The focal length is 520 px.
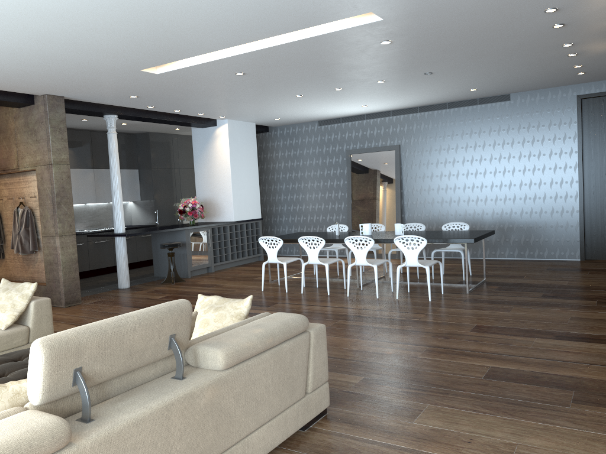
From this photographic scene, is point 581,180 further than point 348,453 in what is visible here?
Yes

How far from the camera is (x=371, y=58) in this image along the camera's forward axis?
6.33 meters

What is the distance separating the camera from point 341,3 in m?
4.41

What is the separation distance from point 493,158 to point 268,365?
803 centimetres

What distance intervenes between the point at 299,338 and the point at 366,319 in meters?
2.81

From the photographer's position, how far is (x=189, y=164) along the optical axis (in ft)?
41.9

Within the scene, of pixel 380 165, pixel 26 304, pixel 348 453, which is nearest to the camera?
pixel 348 453

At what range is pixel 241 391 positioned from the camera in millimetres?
2616

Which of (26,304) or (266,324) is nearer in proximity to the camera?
(266,324)

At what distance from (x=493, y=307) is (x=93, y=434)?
505cm

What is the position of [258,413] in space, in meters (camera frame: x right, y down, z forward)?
(-0.23, 0.97, 2.73)

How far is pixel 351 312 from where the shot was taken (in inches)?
242

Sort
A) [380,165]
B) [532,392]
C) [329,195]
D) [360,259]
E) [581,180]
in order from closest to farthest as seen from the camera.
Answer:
[532,392] → [360,259] → [581,180] → [380,165] → [329,195]

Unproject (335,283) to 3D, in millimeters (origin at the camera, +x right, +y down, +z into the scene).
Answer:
(501, 878, 8157)

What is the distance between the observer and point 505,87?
874 centimetres

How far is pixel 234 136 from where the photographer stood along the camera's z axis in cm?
1072

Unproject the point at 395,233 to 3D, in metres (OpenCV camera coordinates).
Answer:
(1.37, 0.09, 7.81)

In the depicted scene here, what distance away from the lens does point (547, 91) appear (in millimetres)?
9086

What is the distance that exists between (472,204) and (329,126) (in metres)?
3.47

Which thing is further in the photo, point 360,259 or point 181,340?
point 360,259

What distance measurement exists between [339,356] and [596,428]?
6.80 ft

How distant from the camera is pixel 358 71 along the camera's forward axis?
6947 millimetres

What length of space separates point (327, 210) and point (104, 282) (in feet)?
15.8
